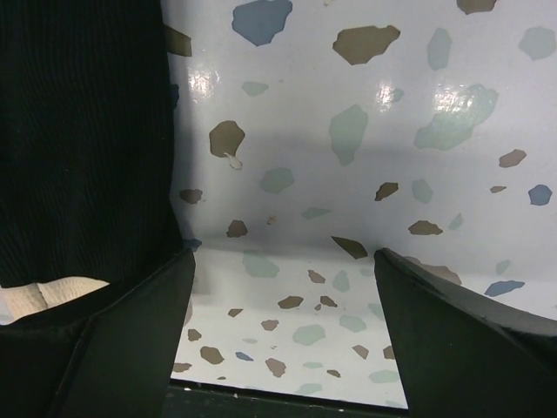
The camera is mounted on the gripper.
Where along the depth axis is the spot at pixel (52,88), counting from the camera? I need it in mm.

Somewhere near 106 mm.

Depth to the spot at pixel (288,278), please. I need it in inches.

Around 6.5 in.

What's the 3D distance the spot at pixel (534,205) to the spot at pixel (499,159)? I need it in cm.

I get 2.6 cm.

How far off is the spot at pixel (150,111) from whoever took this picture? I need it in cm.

Approximately 11.4 cm.

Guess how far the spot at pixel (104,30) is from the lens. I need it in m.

Looks like 0.098 m.

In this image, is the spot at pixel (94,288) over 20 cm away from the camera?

no

